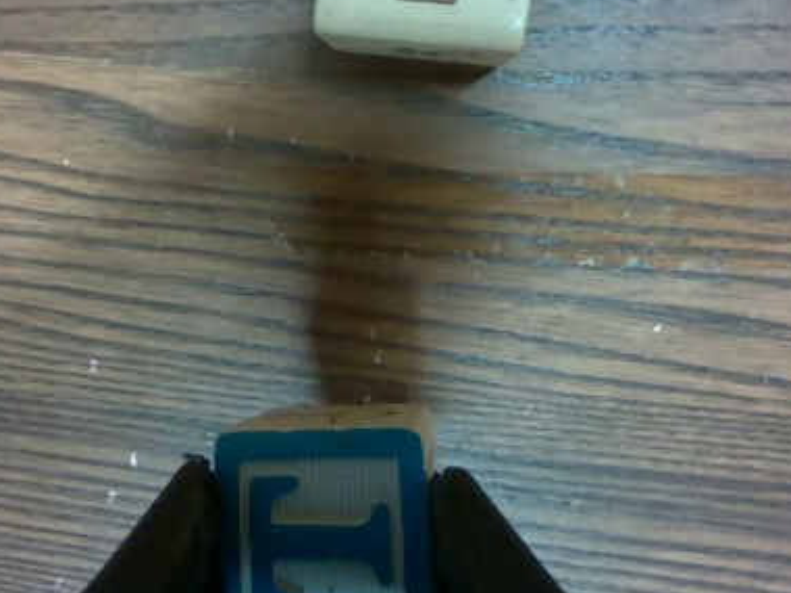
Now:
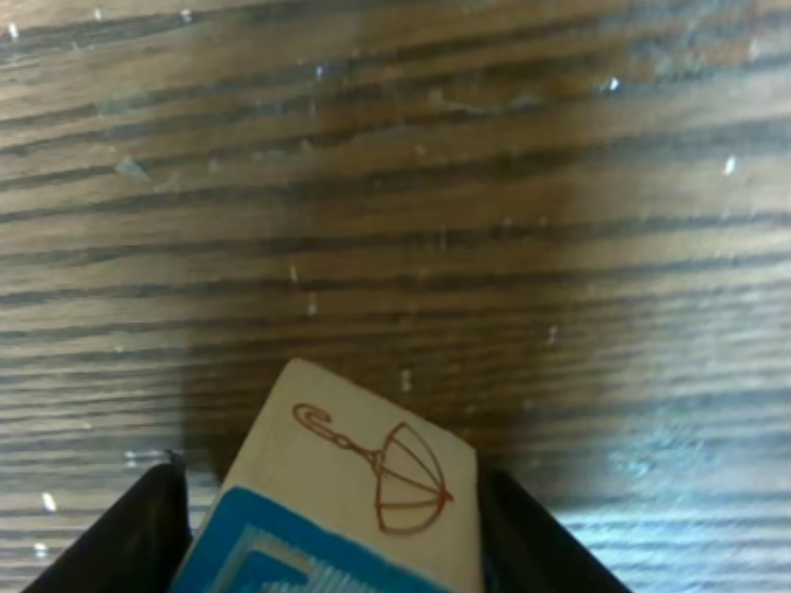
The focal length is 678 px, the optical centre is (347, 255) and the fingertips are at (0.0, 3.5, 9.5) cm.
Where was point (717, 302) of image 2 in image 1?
[633, 409]
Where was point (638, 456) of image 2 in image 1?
[563, 499]
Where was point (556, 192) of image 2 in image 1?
[553, 319]
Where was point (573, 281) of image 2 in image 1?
[550, 377]
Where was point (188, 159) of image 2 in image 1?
[324, 244]
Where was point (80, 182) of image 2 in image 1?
[242, 239]
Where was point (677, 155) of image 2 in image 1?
[628, 314]
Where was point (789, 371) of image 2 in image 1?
[667, 461]
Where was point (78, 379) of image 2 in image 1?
[190, 373]
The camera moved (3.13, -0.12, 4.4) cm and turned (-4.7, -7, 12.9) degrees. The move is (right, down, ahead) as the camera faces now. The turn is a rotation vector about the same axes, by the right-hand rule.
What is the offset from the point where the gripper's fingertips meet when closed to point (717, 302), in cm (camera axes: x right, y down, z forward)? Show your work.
In image 1: (633, 409)
Lens distortion: small
Corrected for the turn = (633, 409) rotated by (4.7, 7, -12.9) degrees = (755, 279)
Disparity in x = 755 − 717 = 38 px
Pixels from centre = 755 − 347 = 408 px
Depth = (focal length × move right − pixels from centre × move ahead) / disparity = (678 × 3.13 − 408 × 4.4) / 38 = (2122.14 − 1795.2) / 38 = 326.94 / 38 = 8.6 cm
Right of the camera = (x − centre x) × depth / focal length = (717 − 347) × 8.6 / 678 = 4.7 cm
Down from the camera = (y − centre y) × depth / focal length = (302 − 255) × 8.6 / 678 = 0.6 cm
Offset = (right, down, depth) − fingertips = (4.7, 0.6, 8.6) − (0.0, 3.5, 9.5) = (4.7, -2.9, -0.9) cm
Is that point where the fingertips would close? no
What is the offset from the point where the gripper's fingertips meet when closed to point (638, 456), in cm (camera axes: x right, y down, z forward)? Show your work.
In image 1: (563, 499)
Lens distortion: small
Corrected for the turn = (563, 499) rotated by (4.7, 7, -12.9) degrees = (697, 384)
Disparity in y = 384 − 456 = -72 px
Pixels from centre = 384 − 255 = 129 px
Depth = (focal length × move down − pixels from centre × move ahead) / disparity = (678 × (-0.12) − 129 × 4.4) / (-72) = (-81.36 − 567.6) / (-72) = -648.96 / (-72) = 9.0 cm
Right of the camera = (x − centre x) × depth / focal length = (638 − 347) × 9.0 / 678 = 3.9 cm
Down from the camera = (y − centre y) × depth / focal length = (456 − 255) × 9.0 / 678 = 2.7 cm
Offset = (right, down, depth) − fingertips = (3.9, 2.7, 9.0) − (0.0, 3.5, 9.5) = (3.9, -0.8, -0.5) cm
Is that point where the fingertips would close? maybe
